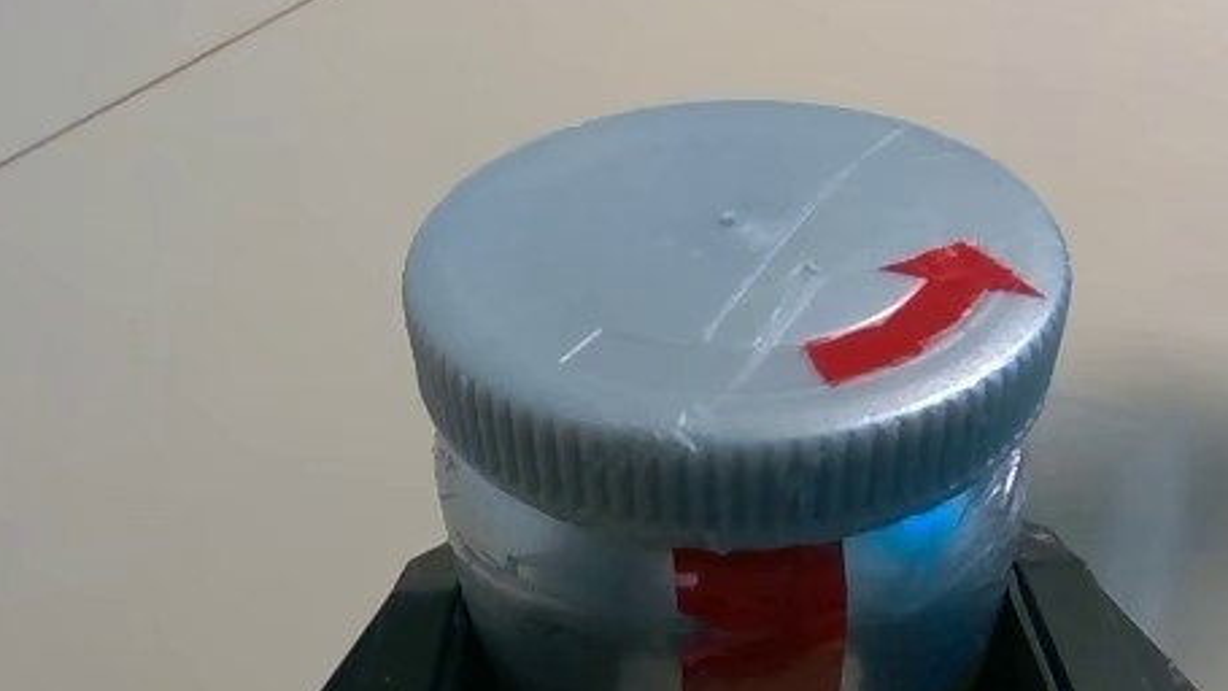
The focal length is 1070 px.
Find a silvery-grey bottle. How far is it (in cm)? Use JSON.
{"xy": [738, 344], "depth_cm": 7.5}
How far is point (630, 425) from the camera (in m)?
0.071
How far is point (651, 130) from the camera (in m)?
0.098
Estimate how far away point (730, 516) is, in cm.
7.3
